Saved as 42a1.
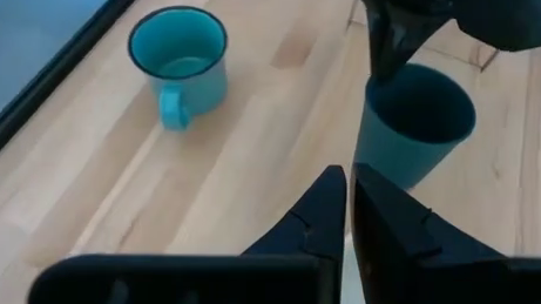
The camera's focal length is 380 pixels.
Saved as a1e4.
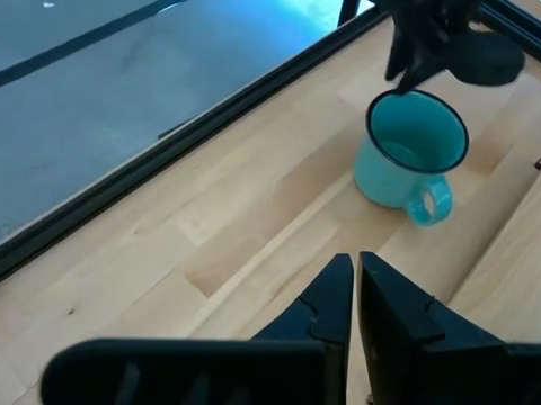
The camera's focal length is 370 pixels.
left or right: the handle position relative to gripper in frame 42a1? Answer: Left
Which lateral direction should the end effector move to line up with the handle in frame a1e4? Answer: Right
